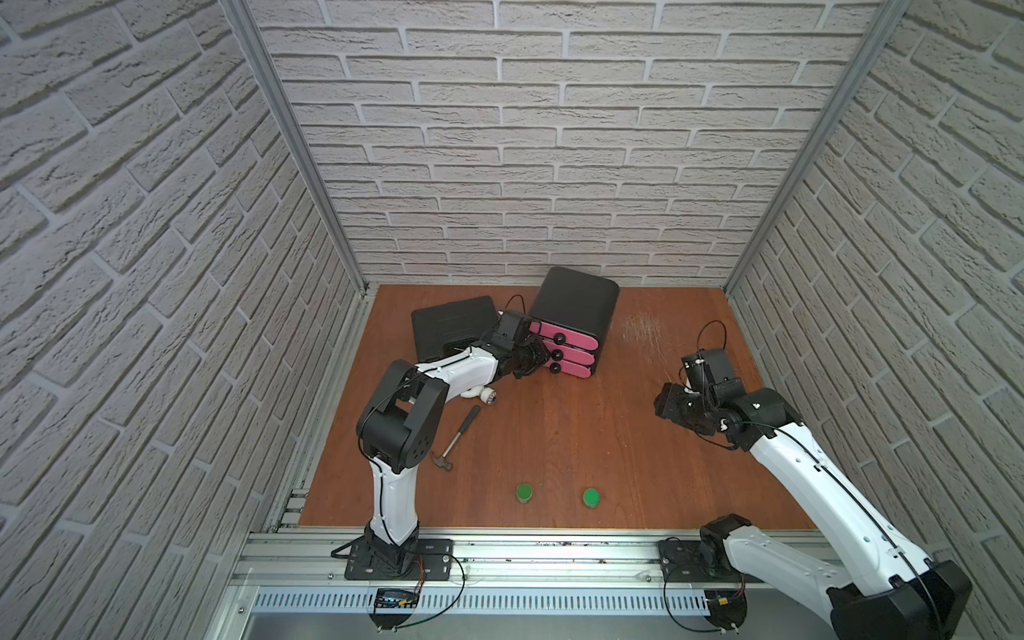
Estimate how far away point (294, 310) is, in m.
0.91
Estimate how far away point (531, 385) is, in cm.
100.7
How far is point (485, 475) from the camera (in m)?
0.87
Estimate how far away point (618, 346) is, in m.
1.09
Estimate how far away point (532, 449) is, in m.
0.90
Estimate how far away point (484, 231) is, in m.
1.11
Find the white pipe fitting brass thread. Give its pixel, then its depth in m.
(488, 394), 0.948 m
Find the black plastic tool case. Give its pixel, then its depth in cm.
(444, 322), 107.0 cm
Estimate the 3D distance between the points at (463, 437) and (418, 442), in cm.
41.8
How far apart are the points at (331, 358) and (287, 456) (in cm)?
29.0
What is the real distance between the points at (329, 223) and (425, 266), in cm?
28.8
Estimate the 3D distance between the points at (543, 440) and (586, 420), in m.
0.12
